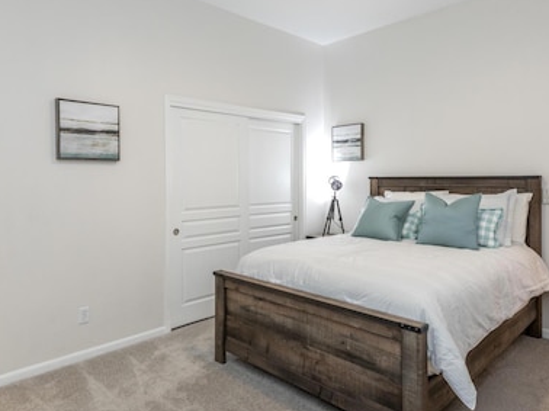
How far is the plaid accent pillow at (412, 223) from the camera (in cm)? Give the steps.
Endpoints: (415, 201), (407, 239)
True size ≈ 31.7 cm
Size in pixels = √((415 - 407)² + (239 - 201)²) = 39 px
Focal length ≈ 420 px
Depth = focal length × true size / size in pixels = 420 × 31.7 / 39 = 341.4 cm
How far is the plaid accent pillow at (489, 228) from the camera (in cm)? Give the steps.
Endpoints: (491, 208), (490, 248)
True size ≈ 29.4 cm
Size in pixels = √((491 - 490)² + (248 - 208)²) = 40 px
Depth = focal length × true size / size in pixels = 420 × 29.4 / 40 = 308.7 cm
